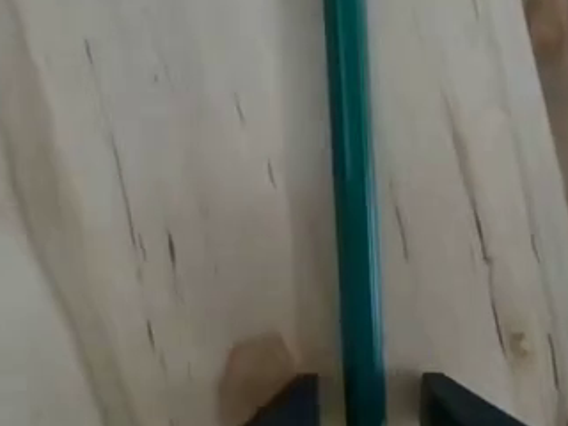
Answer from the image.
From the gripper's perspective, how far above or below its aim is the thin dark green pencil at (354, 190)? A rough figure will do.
up: 4 cm

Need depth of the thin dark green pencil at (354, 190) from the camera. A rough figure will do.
10 cm

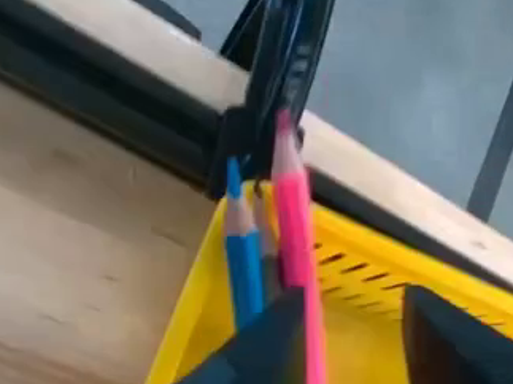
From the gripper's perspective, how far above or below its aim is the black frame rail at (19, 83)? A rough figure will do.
up: 4 cm

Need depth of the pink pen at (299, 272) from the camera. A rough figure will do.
12 cm

